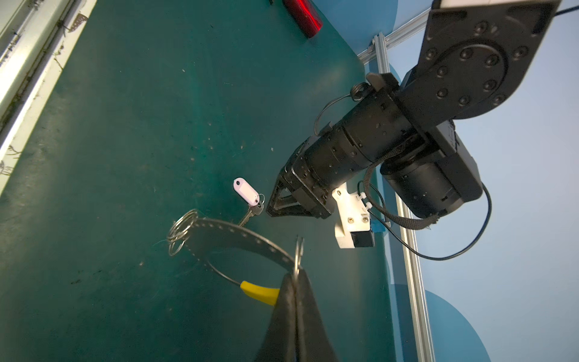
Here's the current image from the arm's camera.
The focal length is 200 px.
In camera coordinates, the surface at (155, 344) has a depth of 20 cm.
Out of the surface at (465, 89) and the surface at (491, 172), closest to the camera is the surface at (465, 89).
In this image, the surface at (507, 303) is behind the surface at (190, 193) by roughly 19 cm.
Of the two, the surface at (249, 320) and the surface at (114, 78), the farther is the surface at (249, 320).
